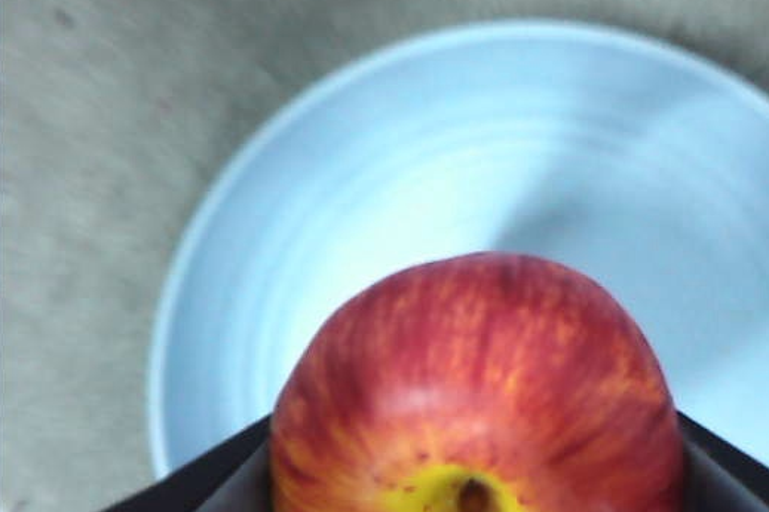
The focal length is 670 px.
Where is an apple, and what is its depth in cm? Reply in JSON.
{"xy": [477, 435], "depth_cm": 9.2}
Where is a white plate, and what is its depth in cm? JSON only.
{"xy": [603, 150], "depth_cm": 18.6}
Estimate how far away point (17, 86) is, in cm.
20.9
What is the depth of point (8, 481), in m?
0.219
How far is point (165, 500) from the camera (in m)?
0.091
